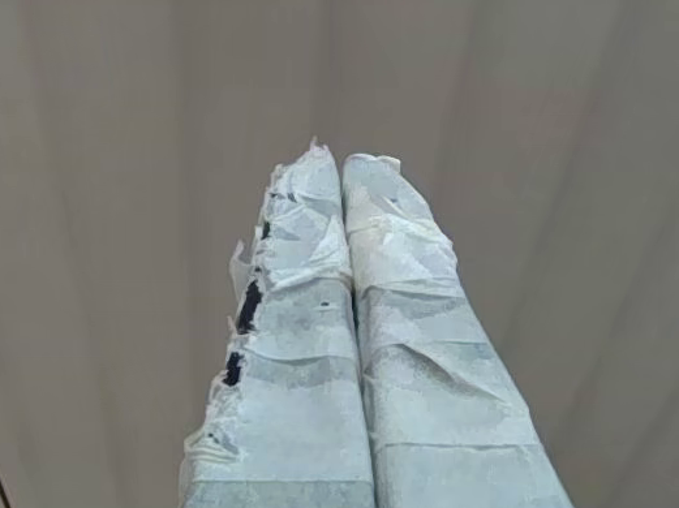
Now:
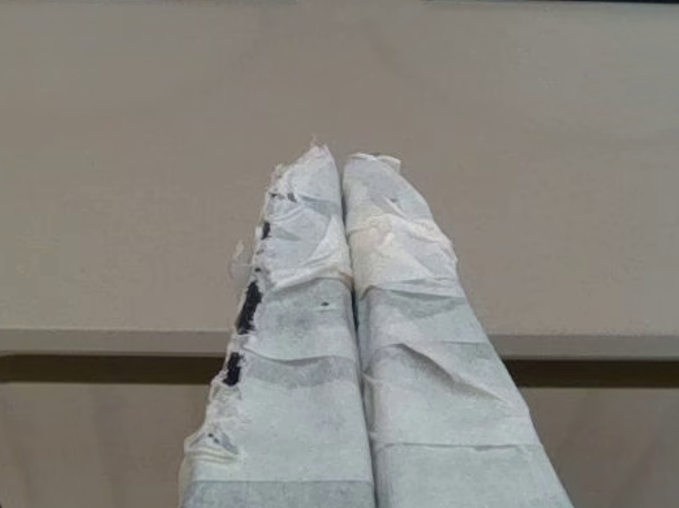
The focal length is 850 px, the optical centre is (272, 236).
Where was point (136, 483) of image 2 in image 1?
[81, 63]
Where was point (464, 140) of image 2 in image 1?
out of view
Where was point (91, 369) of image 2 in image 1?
out of view
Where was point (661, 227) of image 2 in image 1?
out of view
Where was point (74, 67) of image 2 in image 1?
out of view
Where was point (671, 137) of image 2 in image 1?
out of view
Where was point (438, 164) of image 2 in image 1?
out of view
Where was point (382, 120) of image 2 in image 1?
out of view
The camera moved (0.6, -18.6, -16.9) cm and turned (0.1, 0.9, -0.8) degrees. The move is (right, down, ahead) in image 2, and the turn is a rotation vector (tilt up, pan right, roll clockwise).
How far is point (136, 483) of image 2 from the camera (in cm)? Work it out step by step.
Match in image 1: (81, 63)
Lens distortion: small
With the camera's turn undone = (81, 63) rotated by (-0.1, -0.9, 0.8) degrees = (69, 61)
Parallax in y = 61 − 483 = -422 px
Pixels from centre = 61 − 236 = -175 px
Depth = (focal length × move down − pixels from centre × move ahead) ÷ parallax = (850 × (-18.6) − (-175) × (-16.9)) ÷ (-422) = (-15810 − 2957.5) ÷ (-422) = -18767.5 ÷ (-422) = 44.5 cm
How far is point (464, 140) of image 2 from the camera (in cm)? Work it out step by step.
Match in image 1: out of view, so can't triangulate
Estimated depth ≈ 45.5 cm
